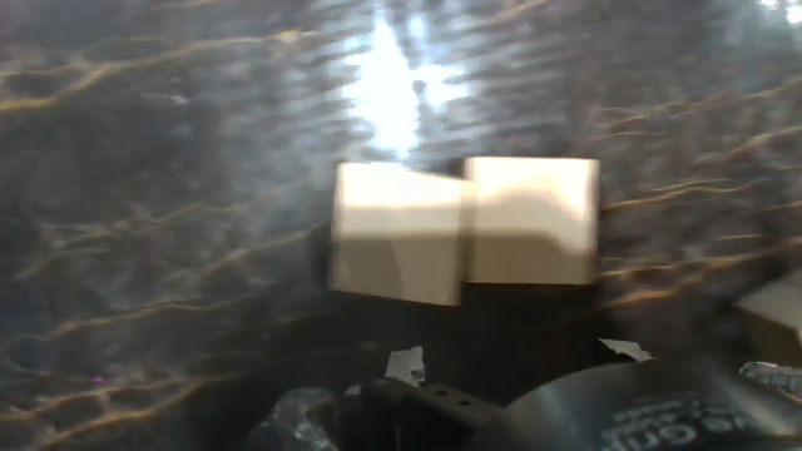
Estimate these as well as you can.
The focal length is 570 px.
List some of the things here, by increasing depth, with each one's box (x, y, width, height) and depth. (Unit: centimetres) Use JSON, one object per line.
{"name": "beige wooden block", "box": [330, 163, 140, 143], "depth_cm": 21.9}
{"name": "beige wooden block", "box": [465, 157, 134, 127], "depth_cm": 22.2}
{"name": "beige wooden block", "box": [737, 271, 65, 96], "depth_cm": 26.0}

